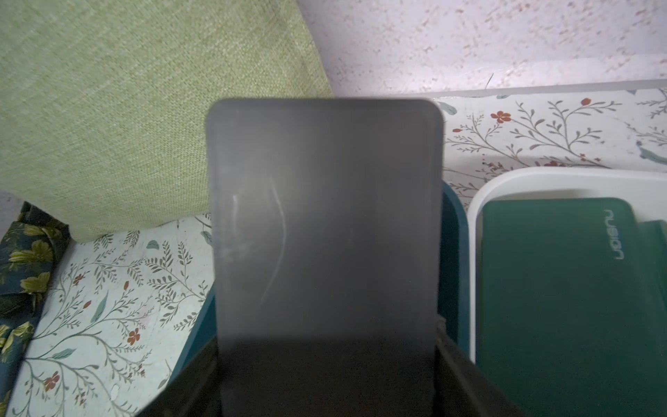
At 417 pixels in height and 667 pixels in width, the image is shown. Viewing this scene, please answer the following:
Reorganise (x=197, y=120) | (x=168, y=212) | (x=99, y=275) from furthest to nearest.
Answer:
(x=99, y=275) → (x=168, y=212) → (x=197, y=120)

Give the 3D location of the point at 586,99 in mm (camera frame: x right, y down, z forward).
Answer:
(278, -106, 252)

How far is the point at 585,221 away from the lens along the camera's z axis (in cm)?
13.5

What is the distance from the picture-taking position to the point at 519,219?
0.15m

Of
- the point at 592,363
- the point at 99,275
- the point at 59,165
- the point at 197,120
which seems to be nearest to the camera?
the point at 592,363

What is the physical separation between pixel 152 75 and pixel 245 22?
0.07 metres

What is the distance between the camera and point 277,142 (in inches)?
2.65

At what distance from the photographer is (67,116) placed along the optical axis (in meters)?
0.16

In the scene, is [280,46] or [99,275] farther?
[99,275]

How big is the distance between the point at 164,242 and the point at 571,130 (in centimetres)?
47.9

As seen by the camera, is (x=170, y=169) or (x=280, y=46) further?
(x=170, y=169)

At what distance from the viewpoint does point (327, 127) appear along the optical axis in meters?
0.07

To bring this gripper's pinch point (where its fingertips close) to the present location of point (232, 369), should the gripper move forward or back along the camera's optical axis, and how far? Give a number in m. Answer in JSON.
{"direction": "back", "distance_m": 0.020}

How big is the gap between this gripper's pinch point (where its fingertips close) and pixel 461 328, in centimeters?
7.7

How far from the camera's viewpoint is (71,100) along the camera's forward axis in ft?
0.50

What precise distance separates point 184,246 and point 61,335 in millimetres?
157

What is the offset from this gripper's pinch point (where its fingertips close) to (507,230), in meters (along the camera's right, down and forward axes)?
(0.115, -0.035, 0.057)

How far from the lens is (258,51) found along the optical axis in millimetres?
152

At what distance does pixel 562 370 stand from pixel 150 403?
0.18m

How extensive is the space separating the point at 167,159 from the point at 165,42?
90 mm

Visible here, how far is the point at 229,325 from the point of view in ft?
0.24

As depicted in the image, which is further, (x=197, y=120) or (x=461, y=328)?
(x=197, y=120)

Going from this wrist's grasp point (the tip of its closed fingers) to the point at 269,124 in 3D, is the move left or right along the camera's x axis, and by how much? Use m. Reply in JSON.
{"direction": "left", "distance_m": 0.018}

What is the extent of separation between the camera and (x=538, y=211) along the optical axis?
148 millimetres

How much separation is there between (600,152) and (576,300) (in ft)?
0.59

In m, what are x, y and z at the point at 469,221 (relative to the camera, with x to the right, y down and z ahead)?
(0.090, 0.010, 0.151)

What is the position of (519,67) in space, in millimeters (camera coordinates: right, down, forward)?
(243, -163, 299)
